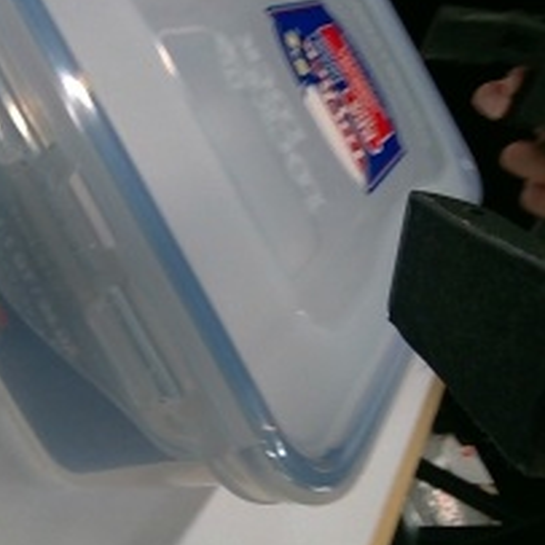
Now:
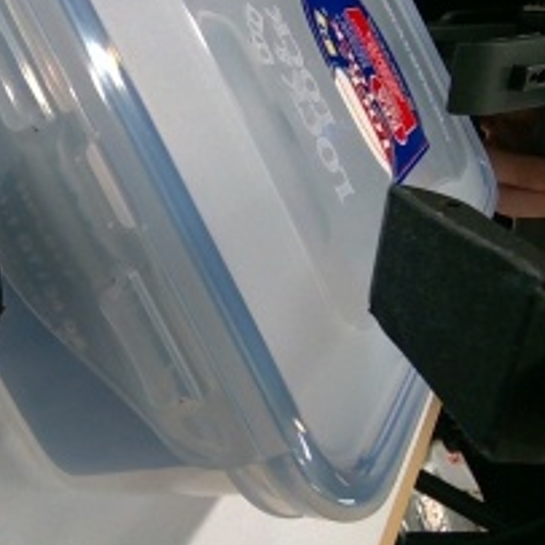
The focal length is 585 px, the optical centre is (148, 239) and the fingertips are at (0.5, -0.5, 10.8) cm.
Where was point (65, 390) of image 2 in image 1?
[64, 394]
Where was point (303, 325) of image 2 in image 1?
[274, 329]
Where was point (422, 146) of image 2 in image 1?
[397, 153]
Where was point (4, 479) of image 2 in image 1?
[9, 477]
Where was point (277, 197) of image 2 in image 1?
[245, 212]
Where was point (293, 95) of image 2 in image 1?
[264, 115]
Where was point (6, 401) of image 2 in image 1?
[9, 404]
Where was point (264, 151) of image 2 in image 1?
[232, 170]
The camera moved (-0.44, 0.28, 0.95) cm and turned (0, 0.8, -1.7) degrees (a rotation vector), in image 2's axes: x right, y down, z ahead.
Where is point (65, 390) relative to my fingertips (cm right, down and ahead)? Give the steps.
Match in image 1: (64, 394)
Lens distortion: small
With the camera's turn undone = (64, 394) rotated by (0, -0.8, 1.7) degrees = (51, 392)
Parallax in x = 51 - 65 = -14 px
Pixels from centre = 51 - 148 = -97 px
Depth = (focal length × move right - pixels from centre × move ahead) / parallax = (585 × (-0.44) - (-97) × 0.95) / (-14) = (-257.4 - (-92.15)) / (-14) = -165.25 / (-14) = 11.8 cm
Right of the camera = (x - centre x) × depth / focal length = (65 - 148) × 11.8 / 585 = -1.7 cm
Down from the camera = (y - centre y) × depth / focal length = (390 - 239) × 11.8 / 585 = 3.0 cm
From the fingertips = (right, down, depth) - fingertips = (-1.7, 3.0, 11.8) - (0.5, -0.5, 10.8) = (-2.2, 3.5, 1.0) cm
Between the fingers? no
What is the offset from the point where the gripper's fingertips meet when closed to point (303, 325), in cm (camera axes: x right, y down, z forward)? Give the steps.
Match in image 1: (274, 329)
Lens distortion: small
With the camera's turn undone = (274, 329) rotated by (0, -0.8, 1.7) degrees = (263, 332)
Parallax in x = 263 - 303 = -40 px
Pixels from centre = 263 - 148 = 115 px
Depth = (focal length × move right - pixels from centre × move ahead) / parallax = (585 × (-0.44) - 115 × 0.95) / (-40) = (-257.4 - 109.25) / (-40) = -366.65 / (-40) = 9.2 cm
Right of the camera = (x - centre x) × depth / focal length = (303 - 148) × 9.2 / 585 = 2.4 cm
Down from the camera = (y - centre y) × depth / focal length = (325 - 239) × 9.2 / 585 = 1.4 cm
From the fingertips = (right, down, depth) - fingertips = (2.4, 1.4, 9.2) - (0.5, -0.5, 10.8) = (1.9, 1.9, -1.6) cm
Between the fingers? maybe
